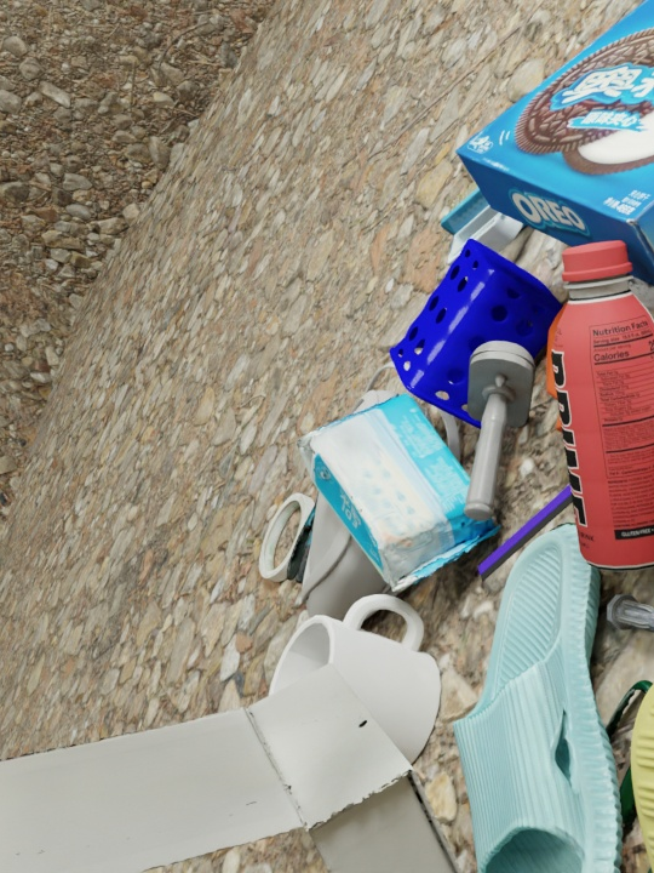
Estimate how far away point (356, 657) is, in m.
0.748
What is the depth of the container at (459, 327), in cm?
87.1
